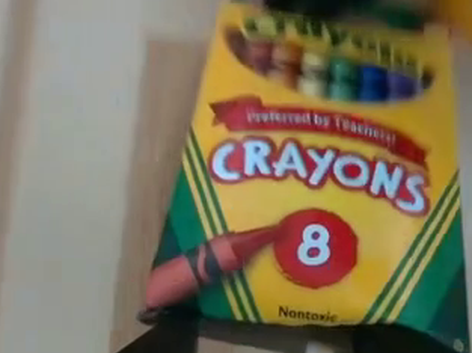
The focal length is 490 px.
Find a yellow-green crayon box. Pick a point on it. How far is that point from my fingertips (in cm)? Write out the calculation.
Where the fingertips would meet: pixel (277, 326), depth ≈ 10.9 cm
Yellow-green crayon box: pixel (323, 156), depth ≈ 10.2 cm
Ahead = object depth − fingertip depth = 10.2 − 10.9 = -0.7 cm
Right of the fingertips ≈ 0.9 cm
Down from the fingertips ≈ -3.7 cm
Distance = √(ahead² + right² + down²) = √((-0.7)² + 0.9² + (-3.7)²) = 3.9 cm
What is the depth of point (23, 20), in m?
0.152
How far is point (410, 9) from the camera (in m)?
0.118
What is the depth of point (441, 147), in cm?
10.6
